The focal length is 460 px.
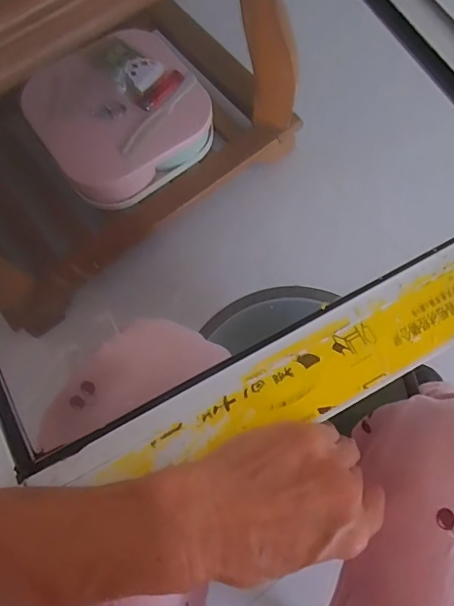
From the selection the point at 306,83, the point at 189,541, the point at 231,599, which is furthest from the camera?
the point at 306,83

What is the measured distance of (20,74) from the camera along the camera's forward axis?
0.40 metres

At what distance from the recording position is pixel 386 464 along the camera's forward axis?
29.1 cm

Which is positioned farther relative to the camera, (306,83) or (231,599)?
(306,83)

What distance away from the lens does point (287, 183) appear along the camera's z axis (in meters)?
0.88

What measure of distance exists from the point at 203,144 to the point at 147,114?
0.321ft

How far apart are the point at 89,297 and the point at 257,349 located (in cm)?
55.0

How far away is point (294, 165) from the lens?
2.853ft

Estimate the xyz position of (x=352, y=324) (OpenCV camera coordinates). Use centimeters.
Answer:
(7.1, 1.2, 25.9)

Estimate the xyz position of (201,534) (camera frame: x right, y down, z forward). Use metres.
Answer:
(-0.011, 0.098, 0.196)

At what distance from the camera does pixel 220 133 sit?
799mm

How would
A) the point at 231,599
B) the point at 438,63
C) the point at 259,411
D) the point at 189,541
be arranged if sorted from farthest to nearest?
the point at 231,599 → the point at 438,63 → the point at 259,411 → the point at 189,541

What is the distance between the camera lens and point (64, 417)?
31.7 cm

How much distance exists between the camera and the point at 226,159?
83.0 centimetres

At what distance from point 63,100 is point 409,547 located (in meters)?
0.74

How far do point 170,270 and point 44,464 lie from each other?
0.60 metres

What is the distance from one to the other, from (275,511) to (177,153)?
60.1cm

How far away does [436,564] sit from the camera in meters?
0.26

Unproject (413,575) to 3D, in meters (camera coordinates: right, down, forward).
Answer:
(0.106, 0.155, 0.262)

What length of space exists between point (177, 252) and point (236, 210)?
0.14 metres

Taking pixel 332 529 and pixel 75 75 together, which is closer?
pixel 332 529

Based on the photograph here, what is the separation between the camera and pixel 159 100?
2.315 feet
